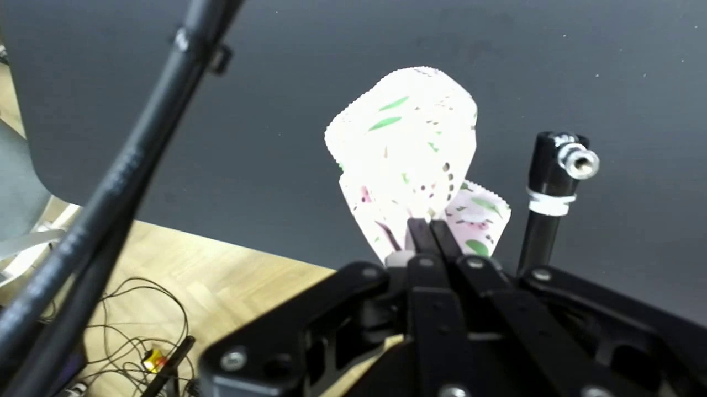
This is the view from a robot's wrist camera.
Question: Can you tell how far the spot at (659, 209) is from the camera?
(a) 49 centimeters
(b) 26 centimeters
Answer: (a) 49 centimeters

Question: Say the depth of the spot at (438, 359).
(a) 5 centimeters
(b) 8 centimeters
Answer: (b) 8 centimeters

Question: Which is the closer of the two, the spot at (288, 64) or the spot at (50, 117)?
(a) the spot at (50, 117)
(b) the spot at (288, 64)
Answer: (b) the spot at (288, 64)

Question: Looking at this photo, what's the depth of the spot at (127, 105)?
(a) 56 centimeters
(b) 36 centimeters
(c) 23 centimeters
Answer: (a) 56 centimeters

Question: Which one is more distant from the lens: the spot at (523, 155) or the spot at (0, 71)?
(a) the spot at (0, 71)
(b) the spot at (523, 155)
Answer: (a) the spot at (0, 71)

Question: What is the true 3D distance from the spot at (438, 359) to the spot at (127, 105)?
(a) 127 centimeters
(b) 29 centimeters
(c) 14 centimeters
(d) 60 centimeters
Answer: (d) 60 centimeters

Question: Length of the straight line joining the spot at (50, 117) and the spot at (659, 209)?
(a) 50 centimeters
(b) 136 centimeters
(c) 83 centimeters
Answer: (c) 83 centimeters

